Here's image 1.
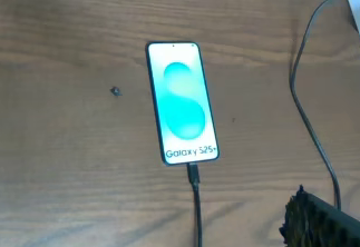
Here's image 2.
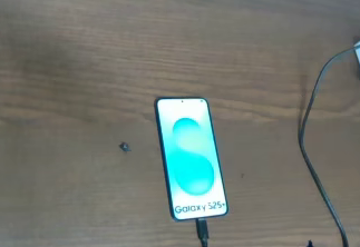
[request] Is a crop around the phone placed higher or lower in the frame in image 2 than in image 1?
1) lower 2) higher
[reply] 1) lower
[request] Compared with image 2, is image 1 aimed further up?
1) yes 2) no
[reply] 2) no
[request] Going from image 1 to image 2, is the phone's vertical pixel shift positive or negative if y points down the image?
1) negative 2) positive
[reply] 2) positive
